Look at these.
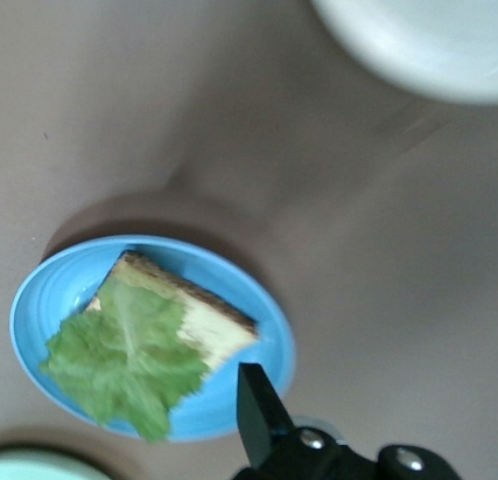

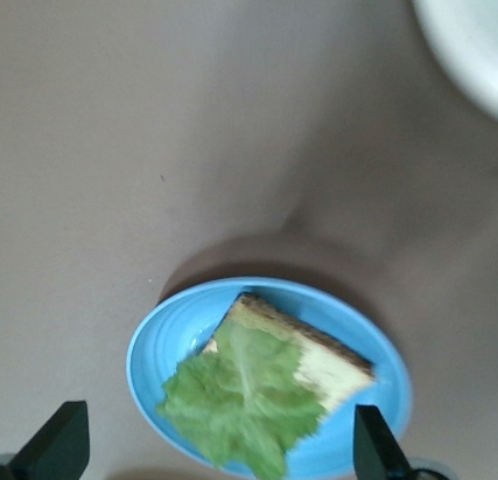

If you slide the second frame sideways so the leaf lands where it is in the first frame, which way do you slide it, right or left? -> Left.
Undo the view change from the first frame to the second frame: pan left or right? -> Right.
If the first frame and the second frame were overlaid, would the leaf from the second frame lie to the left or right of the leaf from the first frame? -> Right.
